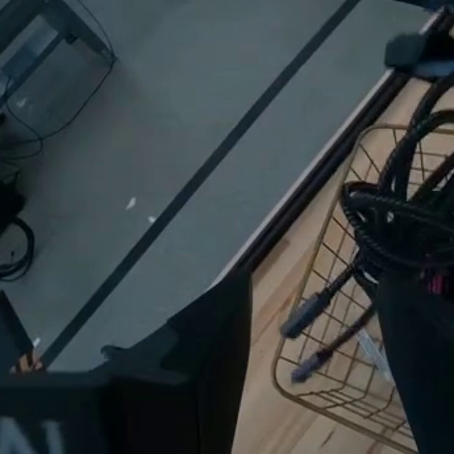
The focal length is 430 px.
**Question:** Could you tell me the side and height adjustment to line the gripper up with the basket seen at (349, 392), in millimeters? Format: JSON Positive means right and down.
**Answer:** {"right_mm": 61, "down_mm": 277}

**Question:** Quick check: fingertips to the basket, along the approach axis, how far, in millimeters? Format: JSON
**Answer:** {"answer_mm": 274}

